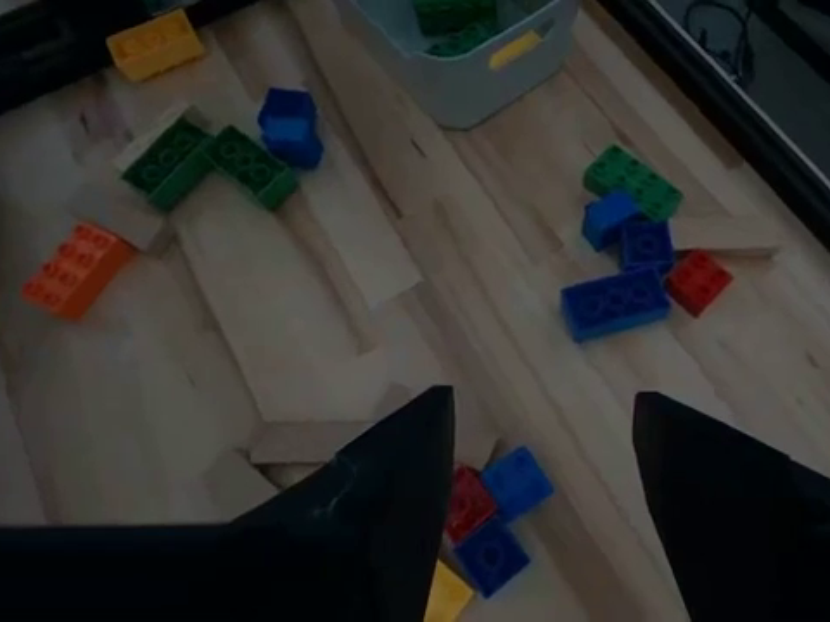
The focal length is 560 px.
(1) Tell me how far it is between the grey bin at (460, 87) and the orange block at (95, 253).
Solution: My estimate is 275 mm.
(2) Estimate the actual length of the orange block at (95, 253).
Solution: I make the orange block at (95, 253) about 62 mm.
